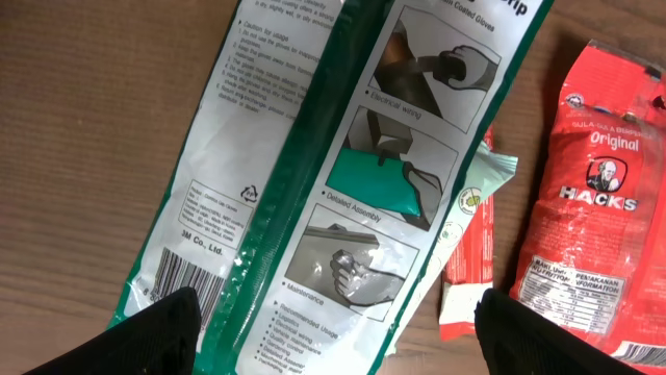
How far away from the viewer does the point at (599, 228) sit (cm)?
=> About 16.2 cm
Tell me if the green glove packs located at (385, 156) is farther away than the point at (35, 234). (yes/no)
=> No
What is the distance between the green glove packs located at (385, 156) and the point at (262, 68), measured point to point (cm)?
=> About 6.8 cm
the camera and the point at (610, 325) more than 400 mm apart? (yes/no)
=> No
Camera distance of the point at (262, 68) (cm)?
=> About 15.1 cm
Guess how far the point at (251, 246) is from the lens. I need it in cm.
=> About 15.4 cm
